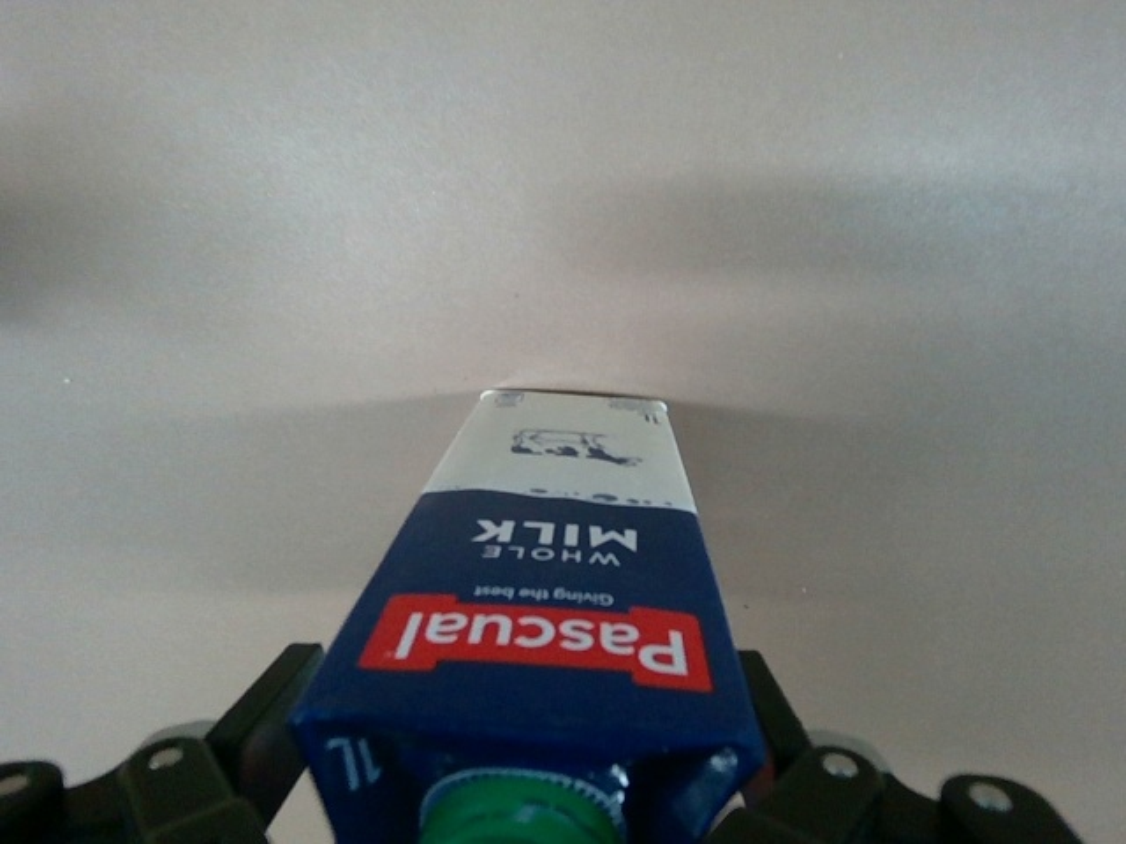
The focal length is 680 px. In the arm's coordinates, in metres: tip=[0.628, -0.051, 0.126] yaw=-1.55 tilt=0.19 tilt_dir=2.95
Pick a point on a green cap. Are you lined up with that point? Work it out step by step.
Green cap: pixel (482, 807)
Going straight down, the gripper lands at: (555, 495)
Error right in the picture ≈ 0.001 m
Error up in the picture ≈ 0.025 m (measured parallel to the ground, though from here the point appears below the landing spot)
Picture right, in the arm's axes = (cos(yaw), sin(yaw)) = (cos(-1.55), sin(-1.55)) = (0.021, -1.000)
Picture up, in the arm's axes = (-sin(yaw), cos(yaw)) = (1.000, 0.021)
Move = error right * picture right + error up * picture up = 0.001 * (0.021, -1.000) + 0.025 * (1.000, 0.021) = (0.025, 0.000) m
Target = tip + move = (0.628, -0.051) + (0.025, 0.000) = (0.653, -0.051) m
Distance to move = sqrt(0.025^2 + 0.000^2) = 0.025 m
Lined up (within 0.02 m)? 0.025 >= 0.02, so no
